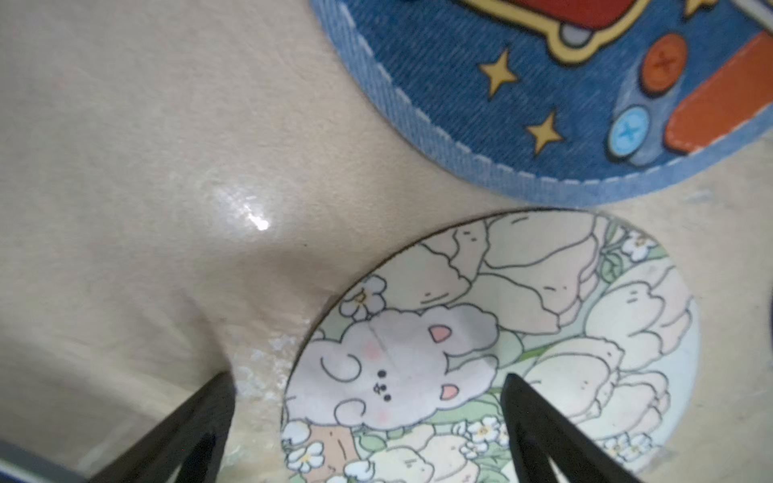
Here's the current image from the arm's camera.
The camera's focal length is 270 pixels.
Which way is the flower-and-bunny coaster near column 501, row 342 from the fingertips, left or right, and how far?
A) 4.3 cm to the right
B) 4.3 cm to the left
A) 4.3 cm to the right

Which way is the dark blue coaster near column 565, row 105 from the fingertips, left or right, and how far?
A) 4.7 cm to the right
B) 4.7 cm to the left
A) 4.7 cm to the right

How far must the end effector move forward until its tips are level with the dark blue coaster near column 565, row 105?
1.2 cm

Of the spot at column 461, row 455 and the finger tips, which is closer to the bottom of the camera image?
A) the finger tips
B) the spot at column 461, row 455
B) the spot at column 461, row 455

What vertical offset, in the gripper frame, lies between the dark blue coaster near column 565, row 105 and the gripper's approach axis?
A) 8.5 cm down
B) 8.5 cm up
B) 8.5 cm up

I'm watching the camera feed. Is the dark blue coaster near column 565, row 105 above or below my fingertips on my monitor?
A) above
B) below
A) above

